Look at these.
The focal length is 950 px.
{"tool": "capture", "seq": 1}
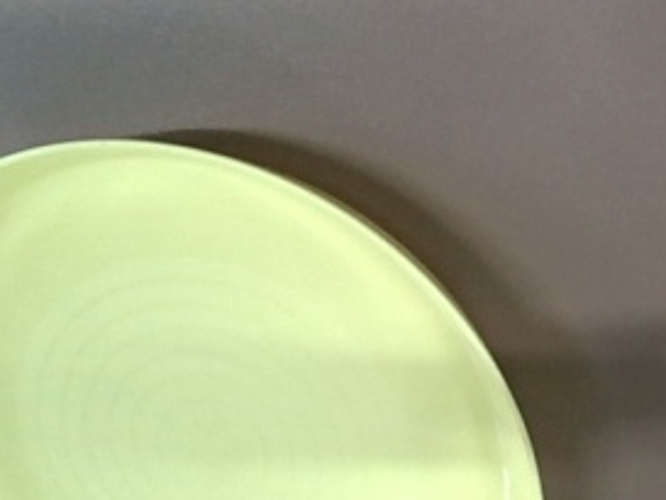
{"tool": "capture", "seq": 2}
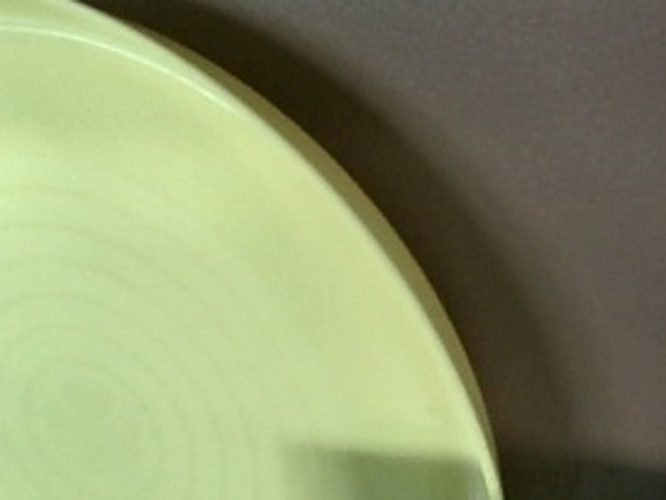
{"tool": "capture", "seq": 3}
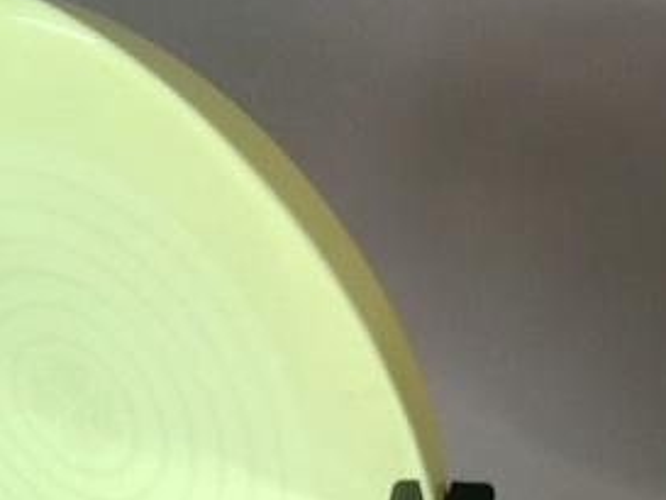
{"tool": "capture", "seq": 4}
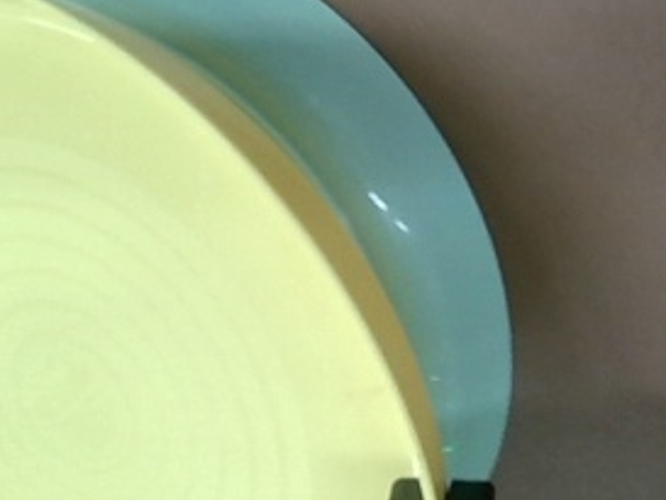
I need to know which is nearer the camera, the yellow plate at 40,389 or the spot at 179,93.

The spot at 179,93

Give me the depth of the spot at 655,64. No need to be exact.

16 cm

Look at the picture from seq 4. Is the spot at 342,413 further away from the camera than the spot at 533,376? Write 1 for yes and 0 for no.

0

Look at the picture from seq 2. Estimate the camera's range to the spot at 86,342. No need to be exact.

18 cm

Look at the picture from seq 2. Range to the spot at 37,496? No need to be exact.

21 cm

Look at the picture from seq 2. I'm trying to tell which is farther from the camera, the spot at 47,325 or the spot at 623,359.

The spot at 47,325

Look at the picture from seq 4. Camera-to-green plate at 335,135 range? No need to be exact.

19 cm

